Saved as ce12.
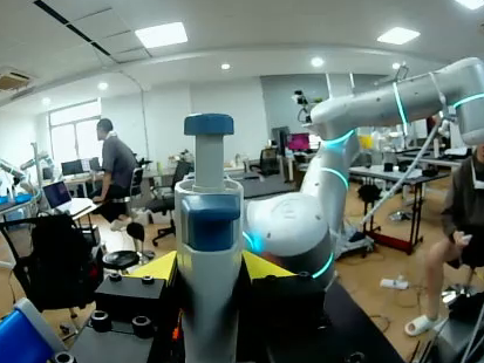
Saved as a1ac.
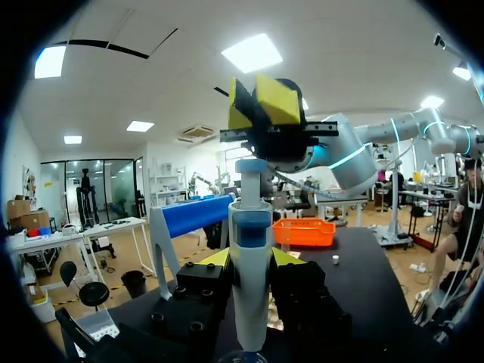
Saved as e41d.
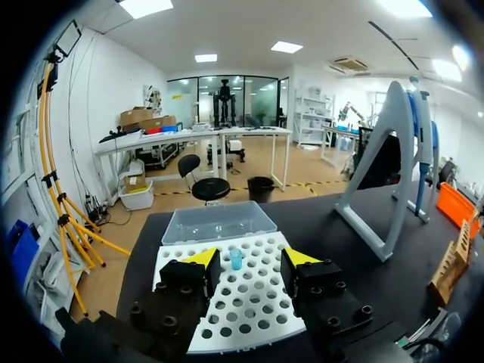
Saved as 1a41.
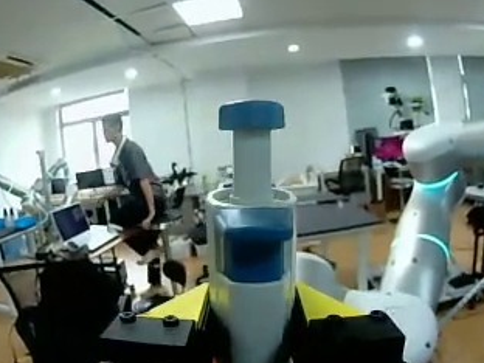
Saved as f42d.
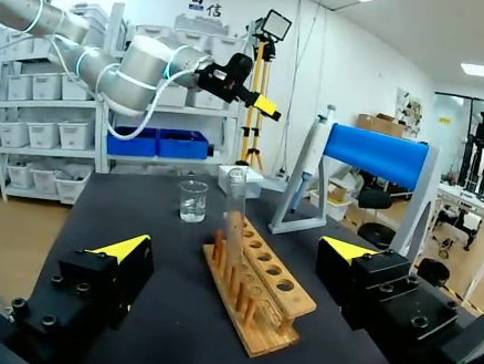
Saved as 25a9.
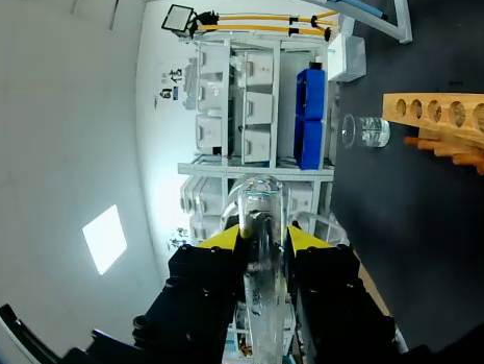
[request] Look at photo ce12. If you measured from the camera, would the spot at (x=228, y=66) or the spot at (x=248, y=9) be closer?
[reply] the spot at (x=248, y=9)
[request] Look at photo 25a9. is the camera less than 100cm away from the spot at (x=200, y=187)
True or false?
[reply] false
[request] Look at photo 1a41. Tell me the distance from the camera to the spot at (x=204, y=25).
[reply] 340cm
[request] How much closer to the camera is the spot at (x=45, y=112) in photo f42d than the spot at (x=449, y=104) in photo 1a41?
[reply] 337cm
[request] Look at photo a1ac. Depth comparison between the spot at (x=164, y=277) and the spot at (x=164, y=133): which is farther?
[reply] the spot at (x=164, y=133)
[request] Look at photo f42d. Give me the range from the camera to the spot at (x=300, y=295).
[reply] 24cm
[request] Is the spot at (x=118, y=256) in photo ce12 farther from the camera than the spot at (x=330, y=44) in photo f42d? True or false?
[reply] false
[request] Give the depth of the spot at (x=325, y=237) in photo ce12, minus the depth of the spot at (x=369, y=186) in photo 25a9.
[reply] -13cm
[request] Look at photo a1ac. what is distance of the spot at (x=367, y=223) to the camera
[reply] 265cm
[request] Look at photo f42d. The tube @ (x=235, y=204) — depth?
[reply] 25cm
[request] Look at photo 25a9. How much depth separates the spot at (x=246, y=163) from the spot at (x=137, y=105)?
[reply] 41cm
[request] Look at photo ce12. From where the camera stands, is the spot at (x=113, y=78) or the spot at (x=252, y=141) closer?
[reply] the spot at (x=113, y=78)
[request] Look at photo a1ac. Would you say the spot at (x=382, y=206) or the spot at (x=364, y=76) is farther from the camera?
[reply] the spot at (x=382, y=206)
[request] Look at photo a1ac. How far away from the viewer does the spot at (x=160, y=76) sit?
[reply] 159cm
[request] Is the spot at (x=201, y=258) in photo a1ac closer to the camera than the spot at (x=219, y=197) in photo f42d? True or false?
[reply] false
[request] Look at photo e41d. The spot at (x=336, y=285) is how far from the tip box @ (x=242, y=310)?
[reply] 7cm
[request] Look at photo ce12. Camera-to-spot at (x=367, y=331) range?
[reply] 42cm
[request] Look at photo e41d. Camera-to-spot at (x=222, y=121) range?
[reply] 275cm
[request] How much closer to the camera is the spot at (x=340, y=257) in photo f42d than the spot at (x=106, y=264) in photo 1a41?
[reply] 247cm
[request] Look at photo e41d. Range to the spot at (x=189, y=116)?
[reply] 490cm
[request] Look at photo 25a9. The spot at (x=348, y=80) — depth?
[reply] 51cm
